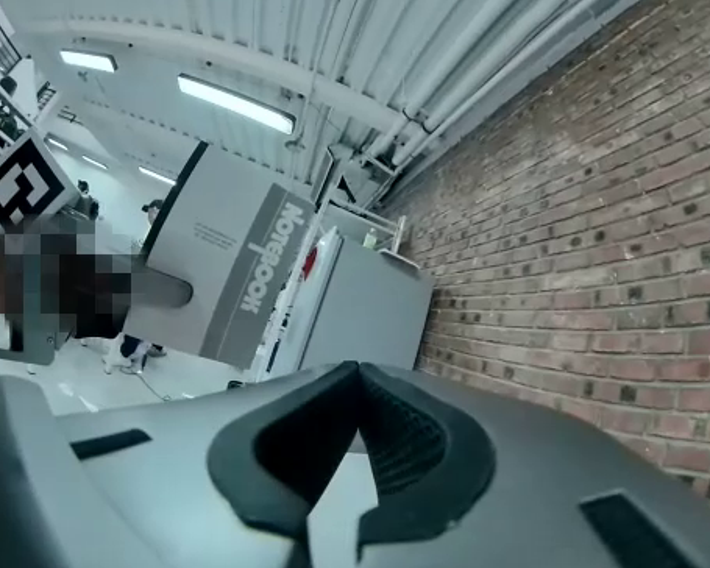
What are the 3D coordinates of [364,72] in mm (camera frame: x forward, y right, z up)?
(1362, 68, 1601)

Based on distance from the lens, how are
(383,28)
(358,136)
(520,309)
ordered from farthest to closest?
(358,136)
(383,28)
(520,309)

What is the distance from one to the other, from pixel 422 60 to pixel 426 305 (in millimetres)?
1612

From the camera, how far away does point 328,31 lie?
1065 mm

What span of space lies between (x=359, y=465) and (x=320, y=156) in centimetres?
288.0

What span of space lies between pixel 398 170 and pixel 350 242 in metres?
1.27

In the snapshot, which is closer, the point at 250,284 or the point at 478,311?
the point at 250,284

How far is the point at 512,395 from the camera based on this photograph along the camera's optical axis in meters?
0.62

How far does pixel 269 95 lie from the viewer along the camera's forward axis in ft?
5.79

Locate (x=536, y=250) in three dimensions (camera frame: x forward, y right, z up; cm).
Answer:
(68.0, 61.8, 9.6)

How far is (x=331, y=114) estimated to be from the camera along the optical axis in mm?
1876

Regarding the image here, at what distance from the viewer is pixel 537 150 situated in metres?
0.72

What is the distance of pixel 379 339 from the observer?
38.78 inches

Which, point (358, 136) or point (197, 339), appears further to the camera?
point (358, 136)

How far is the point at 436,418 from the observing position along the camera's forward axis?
6.9 centimetres

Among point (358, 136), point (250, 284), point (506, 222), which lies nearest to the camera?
point (250, 284)

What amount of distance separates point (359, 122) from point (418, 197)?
985mm

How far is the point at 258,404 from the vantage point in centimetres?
7.4

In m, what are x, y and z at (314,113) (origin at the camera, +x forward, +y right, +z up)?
(1.900, -0.407, 1.644)

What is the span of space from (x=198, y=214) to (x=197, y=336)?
0.377ft

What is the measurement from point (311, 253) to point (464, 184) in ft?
3.08

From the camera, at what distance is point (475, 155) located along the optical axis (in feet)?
3.77

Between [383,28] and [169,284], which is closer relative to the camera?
[169,284]
